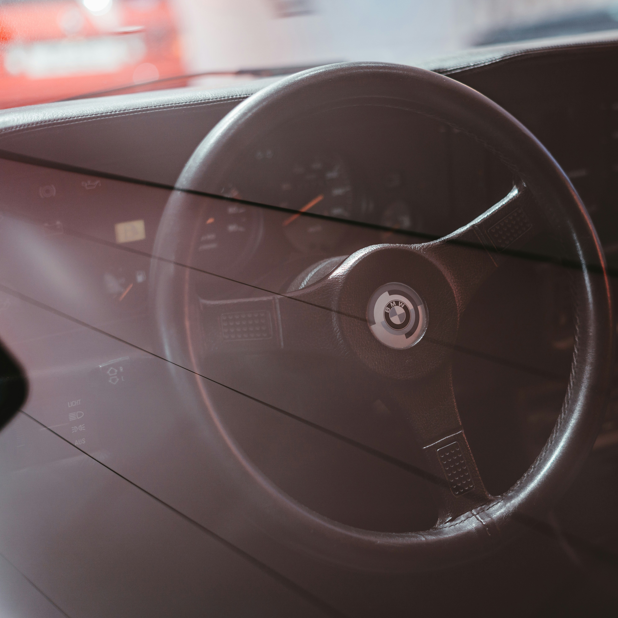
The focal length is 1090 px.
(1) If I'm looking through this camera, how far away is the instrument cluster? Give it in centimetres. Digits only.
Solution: 99.3
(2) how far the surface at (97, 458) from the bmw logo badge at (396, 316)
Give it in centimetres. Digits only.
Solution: 27.4
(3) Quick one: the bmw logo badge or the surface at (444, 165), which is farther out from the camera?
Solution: surface at (444, 165)
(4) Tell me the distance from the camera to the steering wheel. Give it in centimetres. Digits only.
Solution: 79.5
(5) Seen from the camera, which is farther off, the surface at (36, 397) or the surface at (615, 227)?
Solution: surface at (615, 227)
